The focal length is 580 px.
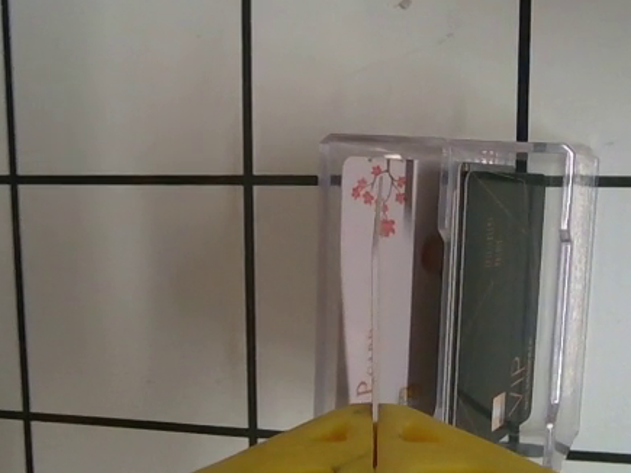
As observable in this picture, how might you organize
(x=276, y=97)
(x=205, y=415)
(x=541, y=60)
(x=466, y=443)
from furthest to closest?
(x=205, y=415) → (x=276, y=97) → (x=541, y=60) → (x=466, y=443)

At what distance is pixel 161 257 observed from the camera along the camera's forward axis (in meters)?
0.231

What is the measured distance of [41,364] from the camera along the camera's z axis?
0.816 feet

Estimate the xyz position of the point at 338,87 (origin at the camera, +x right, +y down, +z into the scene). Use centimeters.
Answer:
(0.9, -5.4, 20.8)

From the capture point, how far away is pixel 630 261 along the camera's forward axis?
0.626ft

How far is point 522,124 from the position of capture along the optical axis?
194mm

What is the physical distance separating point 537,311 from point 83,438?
191 millimetres

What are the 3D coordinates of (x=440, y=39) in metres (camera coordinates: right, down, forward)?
(0.044, -0.069, 0.198)

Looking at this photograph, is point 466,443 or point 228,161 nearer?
point 466,443

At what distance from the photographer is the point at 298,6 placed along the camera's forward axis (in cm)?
20.8

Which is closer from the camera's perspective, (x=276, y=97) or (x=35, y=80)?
(x=276, y=97)

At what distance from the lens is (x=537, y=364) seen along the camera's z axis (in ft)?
0.661

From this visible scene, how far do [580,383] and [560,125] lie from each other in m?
0.092

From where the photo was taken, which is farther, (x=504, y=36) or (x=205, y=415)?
(x=205, y=415)

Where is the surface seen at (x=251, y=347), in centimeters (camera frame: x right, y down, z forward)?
(-2.4, 4.3, 22.6)

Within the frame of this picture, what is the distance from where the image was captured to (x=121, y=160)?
0.230 meters

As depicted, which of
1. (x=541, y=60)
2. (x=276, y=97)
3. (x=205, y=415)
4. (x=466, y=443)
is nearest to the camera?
(x=466, y=443)

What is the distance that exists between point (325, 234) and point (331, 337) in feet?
0.128

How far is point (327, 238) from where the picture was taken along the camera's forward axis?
8.42 inches

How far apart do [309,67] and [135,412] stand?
0.507ft

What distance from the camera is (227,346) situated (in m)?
0.229

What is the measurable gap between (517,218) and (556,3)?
79mm
